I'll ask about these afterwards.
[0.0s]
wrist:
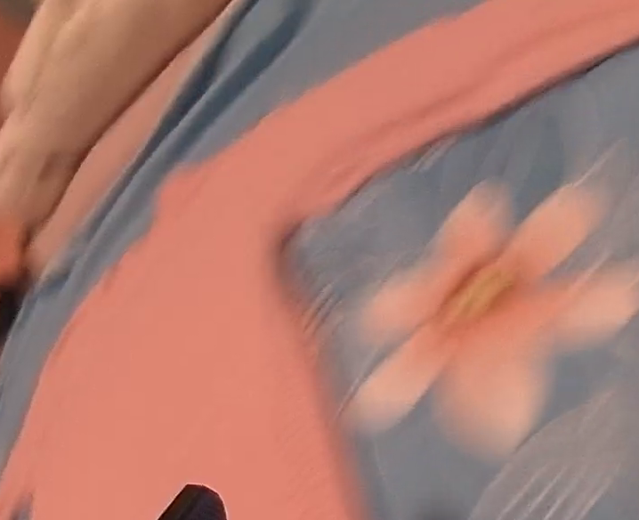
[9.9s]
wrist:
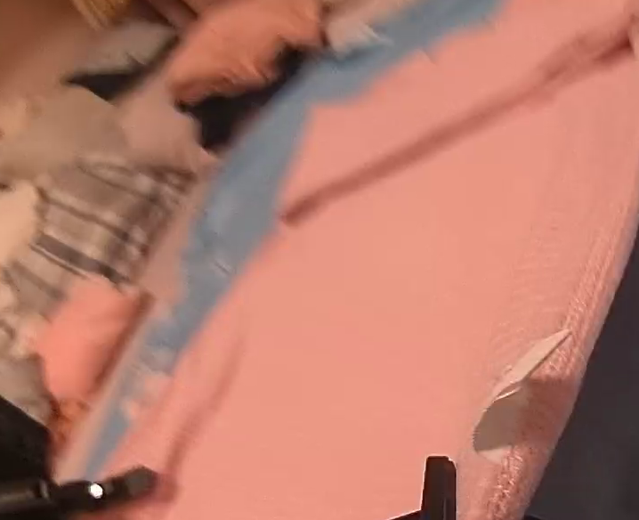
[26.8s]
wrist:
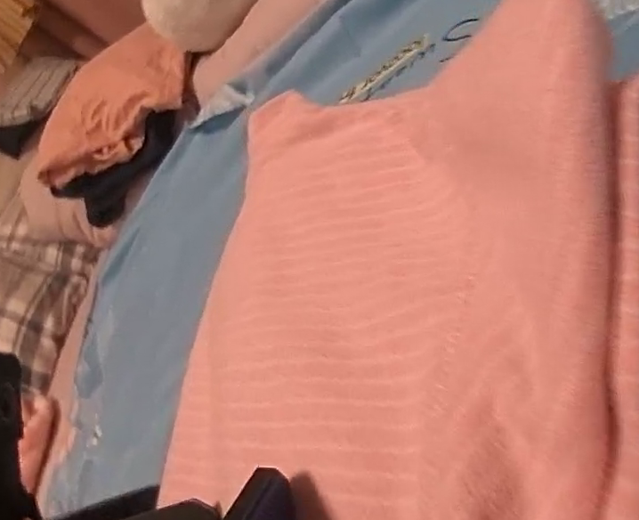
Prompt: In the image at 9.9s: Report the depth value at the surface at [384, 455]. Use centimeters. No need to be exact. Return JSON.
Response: {"answer_cm": 19}

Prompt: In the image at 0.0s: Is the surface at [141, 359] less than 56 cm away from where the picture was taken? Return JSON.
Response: {"answer": true}

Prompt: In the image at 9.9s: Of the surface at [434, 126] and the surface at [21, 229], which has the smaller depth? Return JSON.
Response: {"answer": "surface at [434, 126]"}

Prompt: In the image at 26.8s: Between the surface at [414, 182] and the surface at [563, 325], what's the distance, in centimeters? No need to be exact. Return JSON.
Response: {"answer_cm": 8}

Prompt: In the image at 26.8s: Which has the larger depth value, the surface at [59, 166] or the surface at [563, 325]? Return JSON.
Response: {"answer": "surface at [59, 166]"}

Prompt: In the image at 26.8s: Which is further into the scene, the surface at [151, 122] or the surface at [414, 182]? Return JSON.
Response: {"answer": "surface at [151, 122]"}

